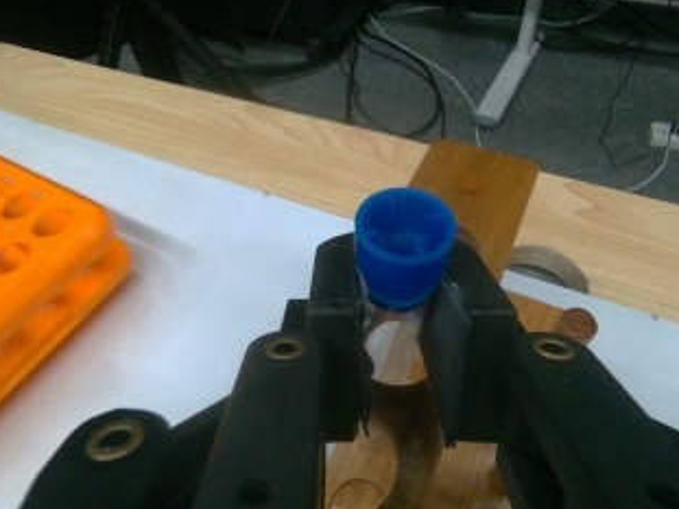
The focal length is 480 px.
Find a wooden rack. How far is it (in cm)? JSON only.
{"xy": [477, 180], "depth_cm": 14.5}
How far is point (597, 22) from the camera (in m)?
1.576
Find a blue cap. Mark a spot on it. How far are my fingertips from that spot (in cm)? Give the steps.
Where the fingertips would meet: at (381, 278), depth ≈ 11.2 cm
Blue cap: at (404, 243), depth ≈ 7.9 cm
Forward = object depth - fingertip depth = 7.9 - 11.2 = -3.3 cm
Right of the fingertips ≈ 0.1 cm
Down from the fingertips ≈ -0.8 cm
Total distance = sqrt(forward^2 + right^2 + down^2) = sqrt((-3.3)^2 + 0.1^2 + (-0.8)^2) = 3.4 cm
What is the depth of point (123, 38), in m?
1.333
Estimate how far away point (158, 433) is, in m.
0.056
